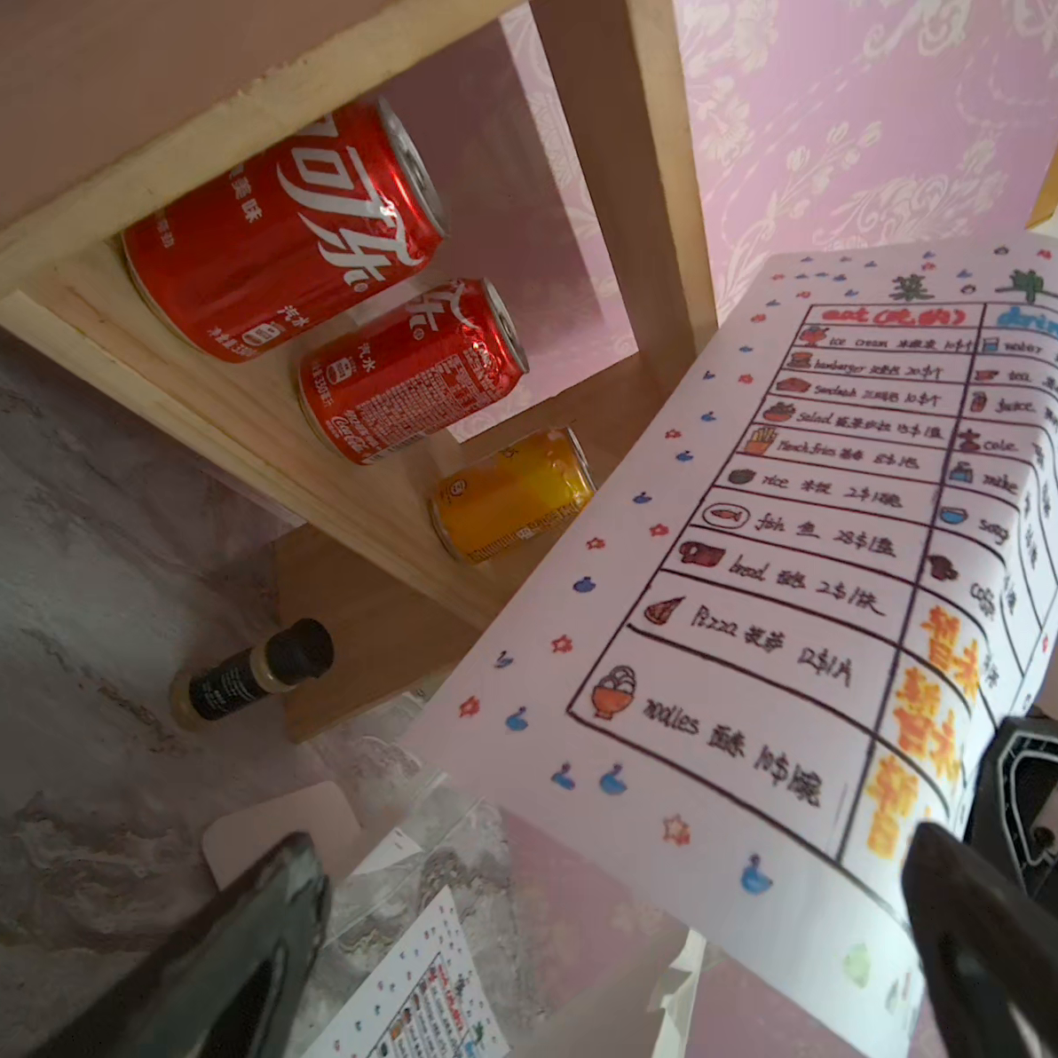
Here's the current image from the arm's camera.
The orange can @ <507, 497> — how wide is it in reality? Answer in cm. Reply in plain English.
The orange can @ <507, 497> is roughly 6.1 cm across.
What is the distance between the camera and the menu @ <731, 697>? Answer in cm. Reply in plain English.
The distance between the lens and the menu @ <731, 697> is 15.4 cm.
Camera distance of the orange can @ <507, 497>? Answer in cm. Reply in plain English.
Seen from the camera, the orange can @ <507, 497> lies at a depth of 42.1 cm.
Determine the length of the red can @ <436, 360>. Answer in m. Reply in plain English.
The estimate for the length of the red can @ <436, 360> is 0.116 m.
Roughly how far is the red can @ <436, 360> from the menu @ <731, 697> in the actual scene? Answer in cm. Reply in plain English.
As the crow flies, the red can @ <436, 360> to the menu @ <731, 697> is 22.9 cm.
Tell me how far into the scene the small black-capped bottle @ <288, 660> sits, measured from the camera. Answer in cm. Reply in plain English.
The camera sees the small black-capped bottle @ <288, 660> at a depth of 41.8 cm.
